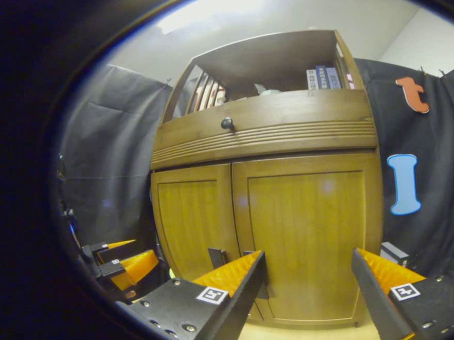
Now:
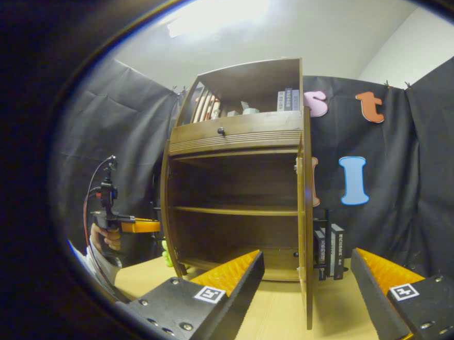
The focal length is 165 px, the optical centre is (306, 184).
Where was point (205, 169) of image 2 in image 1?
hidden
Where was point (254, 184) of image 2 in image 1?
hidden
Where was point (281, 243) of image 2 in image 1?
hidden
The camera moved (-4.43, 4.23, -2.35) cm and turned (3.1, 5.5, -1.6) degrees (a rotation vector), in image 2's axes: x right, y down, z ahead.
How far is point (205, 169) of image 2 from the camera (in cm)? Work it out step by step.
In image 1: hidden, so can't triangulate
Depth ≈ 80.3 cm
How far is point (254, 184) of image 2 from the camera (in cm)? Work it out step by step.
In image 1: hidden, so can't triangulate
Depth ≈ 86.3 cm
